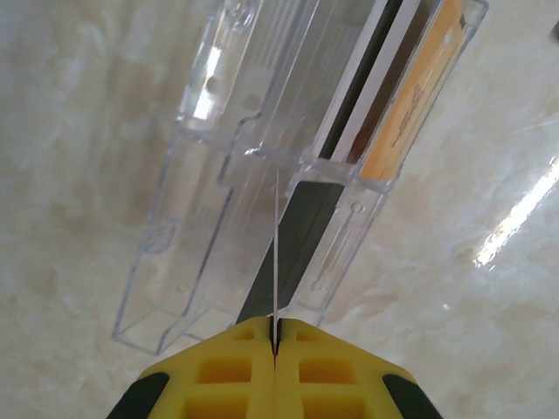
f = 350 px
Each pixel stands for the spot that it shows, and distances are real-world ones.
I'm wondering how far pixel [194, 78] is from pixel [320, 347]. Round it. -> 19 cm
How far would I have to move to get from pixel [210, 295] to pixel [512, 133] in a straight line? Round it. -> 22 cm
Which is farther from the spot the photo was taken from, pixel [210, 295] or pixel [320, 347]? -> Pixel [210, 295]
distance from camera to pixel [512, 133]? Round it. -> 20 cm
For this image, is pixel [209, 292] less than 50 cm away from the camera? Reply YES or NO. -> YES
